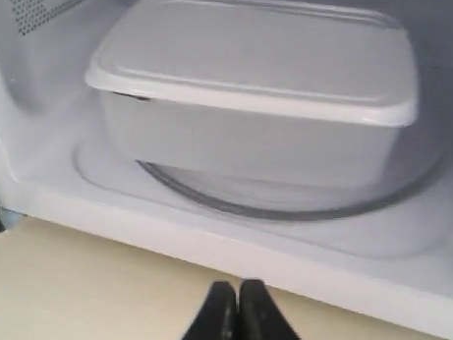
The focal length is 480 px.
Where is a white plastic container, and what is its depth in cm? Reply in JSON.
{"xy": [285, 92], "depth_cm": 26.0}
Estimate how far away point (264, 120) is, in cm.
27.6
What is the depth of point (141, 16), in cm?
33.2
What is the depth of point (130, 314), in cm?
30.1
